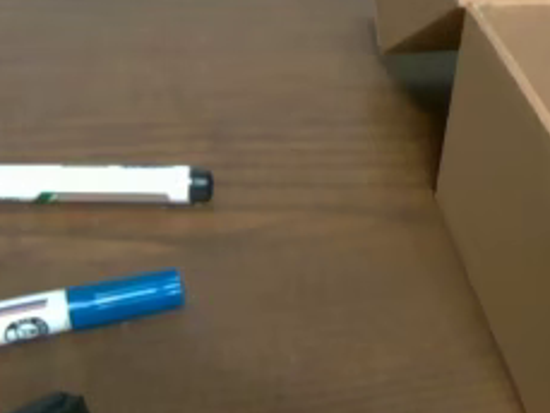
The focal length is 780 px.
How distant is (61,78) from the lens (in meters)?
0.419

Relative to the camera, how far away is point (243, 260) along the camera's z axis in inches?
12.85

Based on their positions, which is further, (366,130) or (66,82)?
(66,82)

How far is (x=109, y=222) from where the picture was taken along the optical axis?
0.344 metres

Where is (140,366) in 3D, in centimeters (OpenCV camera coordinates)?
(-4.4, 5.5, 29.1)

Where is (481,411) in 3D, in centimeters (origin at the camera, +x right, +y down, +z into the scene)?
(7.3, 7.3, 27.2)

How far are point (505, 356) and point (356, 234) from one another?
86 millimetres

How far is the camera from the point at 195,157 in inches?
14.71

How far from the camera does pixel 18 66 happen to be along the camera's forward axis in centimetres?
42.6

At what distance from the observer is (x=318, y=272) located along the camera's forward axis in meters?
0.321

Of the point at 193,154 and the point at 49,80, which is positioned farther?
the point at 49,80

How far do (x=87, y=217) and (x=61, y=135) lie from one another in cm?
5.7

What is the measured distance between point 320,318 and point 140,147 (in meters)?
0.129

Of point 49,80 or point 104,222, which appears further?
point 49,80

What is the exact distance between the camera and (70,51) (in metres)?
0.436

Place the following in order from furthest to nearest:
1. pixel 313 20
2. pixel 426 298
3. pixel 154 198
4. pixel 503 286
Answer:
pixel 313 20
pixel 154 198
pixel 426 298
pixel 503 286

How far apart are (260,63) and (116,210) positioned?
0.420 feet

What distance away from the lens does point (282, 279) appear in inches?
12.54

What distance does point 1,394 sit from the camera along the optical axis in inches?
11.22

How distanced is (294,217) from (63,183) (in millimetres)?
93

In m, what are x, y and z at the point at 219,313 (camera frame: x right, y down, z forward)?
(-0.019, 0.040, 0.307)

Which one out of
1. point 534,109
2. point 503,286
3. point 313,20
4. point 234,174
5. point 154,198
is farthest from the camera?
point 313,20
